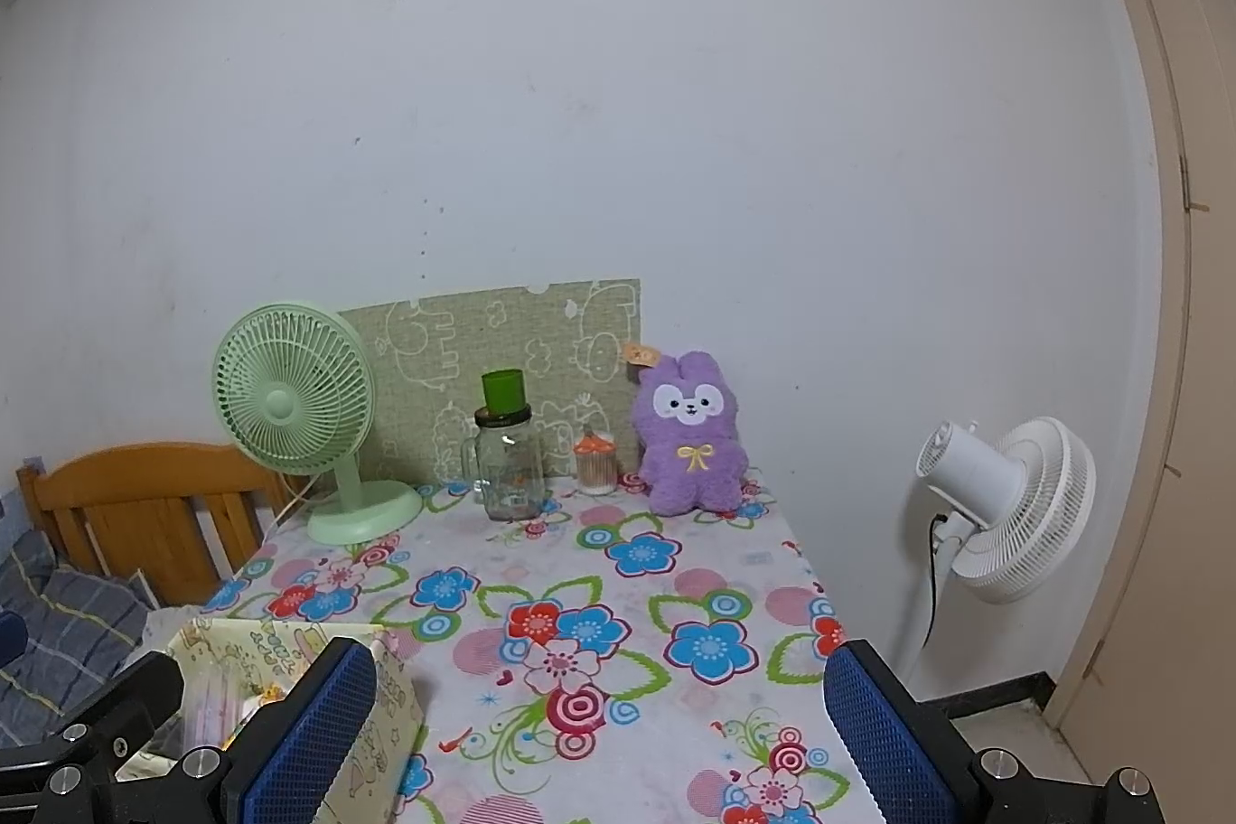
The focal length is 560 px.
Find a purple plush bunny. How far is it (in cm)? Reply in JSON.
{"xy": [692, 438], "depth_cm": 68.3}
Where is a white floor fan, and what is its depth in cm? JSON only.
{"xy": [1010, 500], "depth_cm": 62.0}
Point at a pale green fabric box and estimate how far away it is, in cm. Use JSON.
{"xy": [374, 760], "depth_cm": 30.4}
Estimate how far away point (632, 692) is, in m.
0.42
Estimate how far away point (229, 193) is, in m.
0.65
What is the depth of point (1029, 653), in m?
1.01
